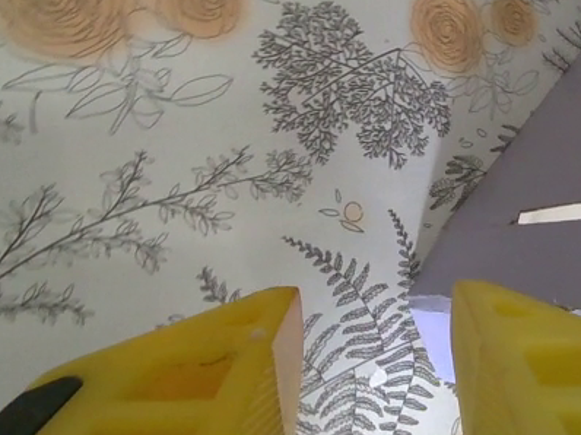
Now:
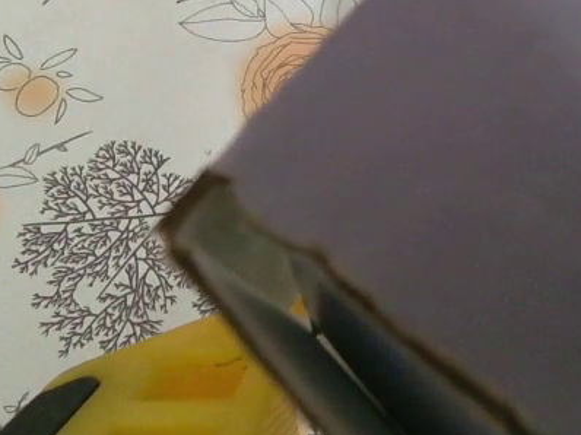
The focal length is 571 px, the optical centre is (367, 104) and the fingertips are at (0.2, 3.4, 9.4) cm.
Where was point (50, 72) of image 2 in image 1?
out of view
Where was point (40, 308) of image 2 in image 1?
[265, 93]
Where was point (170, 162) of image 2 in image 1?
[362, 35]
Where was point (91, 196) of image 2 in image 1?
[311, 32]
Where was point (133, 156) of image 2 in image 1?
[341, 19]
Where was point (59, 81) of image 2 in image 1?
out of view
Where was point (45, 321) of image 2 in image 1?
[267, 104]
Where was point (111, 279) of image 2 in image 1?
[312, 95]
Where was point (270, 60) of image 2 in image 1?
out of view
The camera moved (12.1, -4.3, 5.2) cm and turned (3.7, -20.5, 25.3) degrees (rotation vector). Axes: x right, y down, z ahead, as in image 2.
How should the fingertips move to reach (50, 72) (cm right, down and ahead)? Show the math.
In image 1: out of view, so can't triangulate
Depth by eye ≈ 16.6 cm
Right of the camera = (x - centre x) × depth / focal length = (50 - 367) × 16.6 / 571 = -9.2 cm
Down from the camera = (y - centre y) × depth / focal length = (72 - 104) × 16.6 / 571 = -0.9 cm
Offset = (right, down, depth) - fingertips = (-9.2, -0.9, 16.6) - (0.2, 3.4, 9.4) = (-9.4, -4.3, 7.2) cm
Between the fingers? no
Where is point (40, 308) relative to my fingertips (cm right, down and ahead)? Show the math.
In image 1: (265, 93)
Lens distortion: small
Corrected for the turn = (265, 93) rotated by (-3.7, 20.5, -25.3) degrees = (478, 129)
Shift in x = 478 - 40 = 438 px
Pixels from centre = 478 - 367 = 111 px
Depth = (focal length × move right - pixels from centre × move ahead) / shift = (571 × 12.1 - 111 × 5.2) / 438 = (6909.1 - 577.2) / 438 = 6331.9 / 438 = 14.5 cm
Right of the camera ≈ -8.4 cm
Down from the camera ≈ 5.3 cm
Offset = (right, down, depth) - fingertips = (-8.4, 5.3, 14.5) - (0.2, 3.4, 9.4) = (-8.6, 1.9, 5.1) cm
Between the fingers? no
